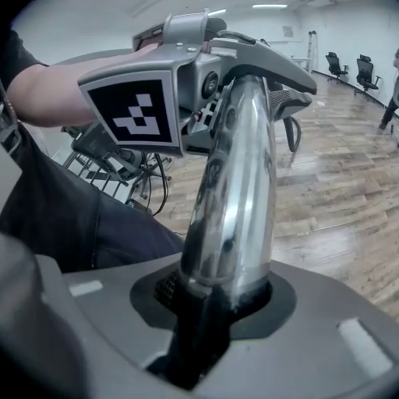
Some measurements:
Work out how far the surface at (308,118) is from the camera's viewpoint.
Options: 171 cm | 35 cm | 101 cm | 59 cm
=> 101 cm
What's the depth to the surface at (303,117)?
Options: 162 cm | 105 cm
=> 105 cm
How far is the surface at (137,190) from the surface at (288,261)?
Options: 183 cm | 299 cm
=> 183 cm
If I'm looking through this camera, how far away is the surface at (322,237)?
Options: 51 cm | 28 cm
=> 51 cm
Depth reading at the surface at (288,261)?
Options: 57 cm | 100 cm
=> 57 cm
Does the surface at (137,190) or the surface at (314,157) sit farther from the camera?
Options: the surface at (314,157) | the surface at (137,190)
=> the surface at (137,190)
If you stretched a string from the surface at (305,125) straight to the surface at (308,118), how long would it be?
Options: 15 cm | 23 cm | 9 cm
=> 23 cm
